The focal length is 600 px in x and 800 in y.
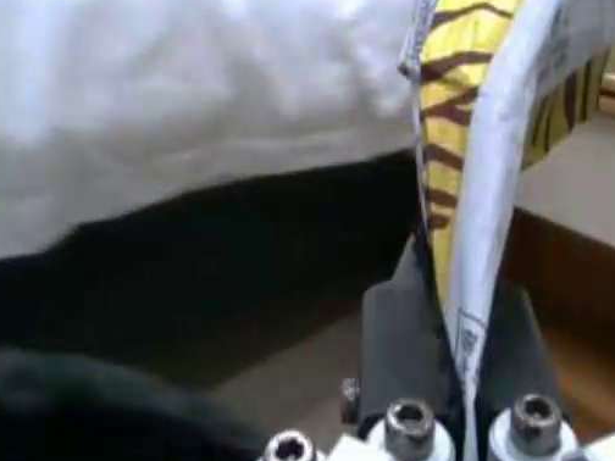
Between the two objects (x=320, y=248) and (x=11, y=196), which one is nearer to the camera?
(x=11, y=196)

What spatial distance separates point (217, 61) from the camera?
671 millimetres

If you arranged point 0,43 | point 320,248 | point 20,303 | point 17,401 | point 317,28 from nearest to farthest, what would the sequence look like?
1. point 17,401
2. point 0,43
3. point 20,303
4. point 317,28
5. point 320,248

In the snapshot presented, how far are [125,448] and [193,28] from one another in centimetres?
46.9

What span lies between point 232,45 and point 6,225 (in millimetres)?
269

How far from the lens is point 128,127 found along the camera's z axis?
602 millimetres

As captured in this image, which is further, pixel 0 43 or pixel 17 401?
pixel 0 43

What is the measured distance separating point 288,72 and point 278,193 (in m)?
0.151

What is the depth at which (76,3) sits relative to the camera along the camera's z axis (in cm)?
55.9

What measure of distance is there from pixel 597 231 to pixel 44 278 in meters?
0.757

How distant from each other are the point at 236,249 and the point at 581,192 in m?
0.532

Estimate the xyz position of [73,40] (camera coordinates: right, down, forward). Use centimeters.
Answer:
(-20.1, -12.4, 55.7)

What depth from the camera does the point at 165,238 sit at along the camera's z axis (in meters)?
0.733

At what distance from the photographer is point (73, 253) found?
0.651 metres

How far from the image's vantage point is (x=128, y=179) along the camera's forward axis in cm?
62.3

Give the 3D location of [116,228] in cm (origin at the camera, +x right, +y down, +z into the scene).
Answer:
(-20.5, -0.1, 68.2)

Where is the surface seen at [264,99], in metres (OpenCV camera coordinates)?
(-0.048, -0.116, 0.726)

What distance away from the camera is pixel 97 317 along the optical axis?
69.7cm

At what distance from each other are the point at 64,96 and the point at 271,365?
0.628m

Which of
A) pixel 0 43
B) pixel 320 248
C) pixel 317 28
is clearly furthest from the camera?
pixel 320 248

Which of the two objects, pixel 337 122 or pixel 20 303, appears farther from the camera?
pixel 337 122

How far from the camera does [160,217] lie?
2.363 feet

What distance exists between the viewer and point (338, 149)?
832mm
